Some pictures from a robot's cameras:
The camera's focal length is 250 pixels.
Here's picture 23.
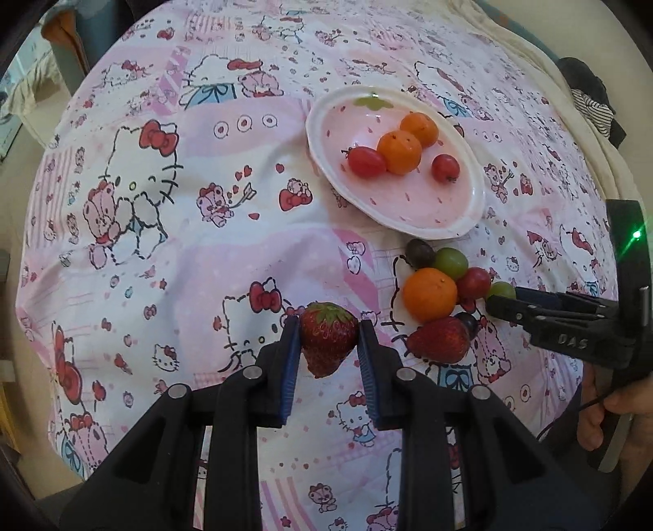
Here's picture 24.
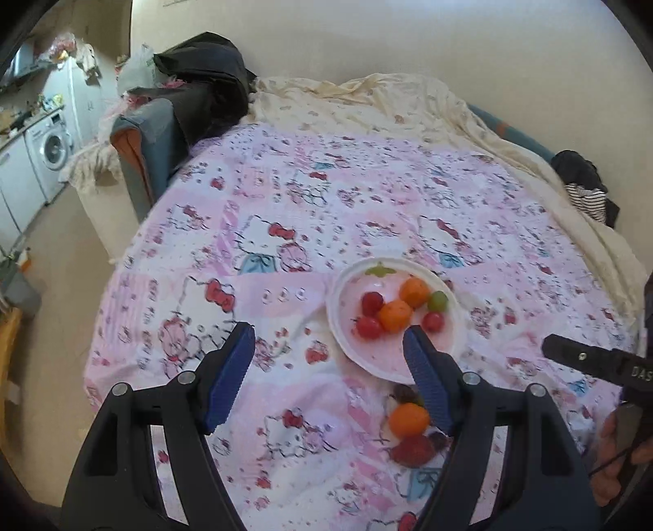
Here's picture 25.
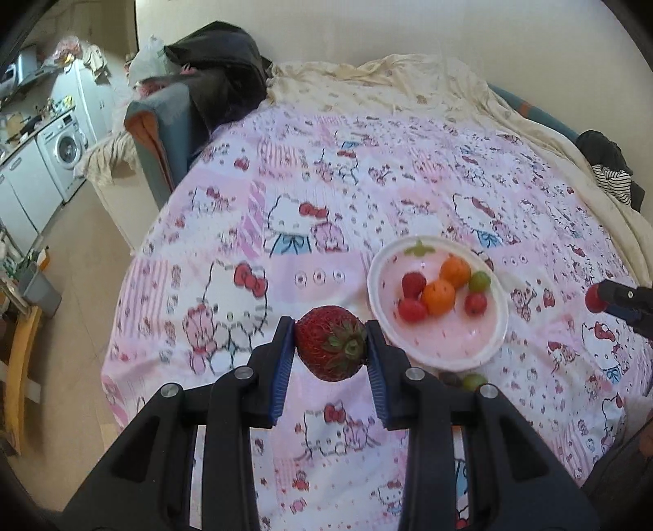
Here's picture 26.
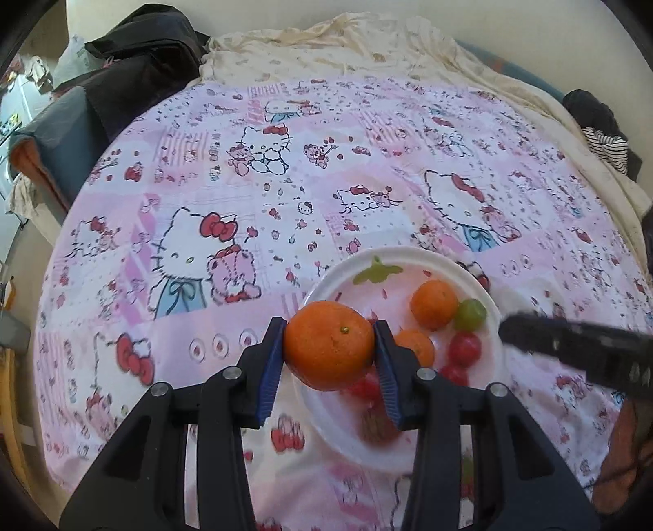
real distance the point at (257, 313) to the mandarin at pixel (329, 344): 11 centimetres.
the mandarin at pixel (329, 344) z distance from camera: 10 centimetres.
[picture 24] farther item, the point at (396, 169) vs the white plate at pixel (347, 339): The point at (396, 169).
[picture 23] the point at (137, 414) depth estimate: 11 centimetres.
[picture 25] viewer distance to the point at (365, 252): 33 centimetres.
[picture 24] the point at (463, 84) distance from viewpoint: 113 centimetres.
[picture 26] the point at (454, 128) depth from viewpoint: 41 centimetres.
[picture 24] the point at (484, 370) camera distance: 27 centimetres.
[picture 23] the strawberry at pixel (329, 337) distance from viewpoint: 11 centimetres.
